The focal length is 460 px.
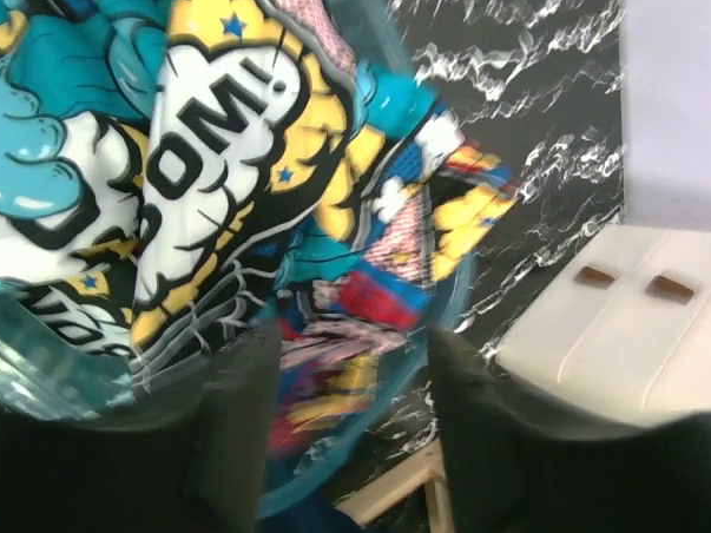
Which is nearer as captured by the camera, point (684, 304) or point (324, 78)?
point (324, 78)

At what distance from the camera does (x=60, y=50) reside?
0.587ft

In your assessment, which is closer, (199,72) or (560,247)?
(199,72)

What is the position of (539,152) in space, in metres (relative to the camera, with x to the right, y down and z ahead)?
(0.197, -0.122, 0.490)

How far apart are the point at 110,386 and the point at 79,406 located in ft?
0.053

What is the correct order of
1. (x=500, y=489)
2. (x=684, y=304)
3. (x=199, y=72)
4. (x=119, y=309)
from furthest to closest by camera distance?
(x=684, y=304)
(x=119, y=309)
(x=199, y=72)
(x=500, y=489)

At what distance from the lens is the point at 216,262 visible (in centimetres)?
17.4

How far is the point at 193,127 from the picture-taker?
15.2cm

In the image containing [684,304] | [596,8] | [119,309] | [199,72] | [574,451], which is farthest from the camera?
[596,8]

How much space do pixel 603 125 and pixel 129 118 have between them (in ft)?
1.818

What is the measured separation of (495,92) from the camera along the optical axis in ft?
1.432

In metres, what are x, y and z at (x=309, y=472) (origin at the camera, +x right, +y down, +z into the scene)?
(-0.027, 0.122, 0.270)

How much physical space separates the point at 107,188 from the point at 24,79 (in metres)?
0.049

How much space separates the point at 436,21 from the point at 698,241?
376 millimetres

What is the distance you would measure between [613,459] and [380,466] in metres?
0.411

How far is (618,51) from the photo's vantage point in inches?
21.67

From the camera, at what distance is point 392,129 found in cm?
17.9

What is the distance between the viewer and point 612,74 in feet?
1.806

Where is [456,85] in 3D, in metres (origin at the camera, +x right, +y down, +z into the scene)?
(0.090, -0.160, 0.406)

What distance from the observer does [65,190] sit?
0.571ft

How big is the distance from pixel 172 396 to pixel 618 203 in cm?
65.7

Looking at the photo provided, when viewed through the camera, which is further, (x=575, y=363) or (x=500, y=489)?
(x=575, y=363)

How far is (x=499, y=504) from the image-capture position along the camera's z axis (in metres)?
0.076
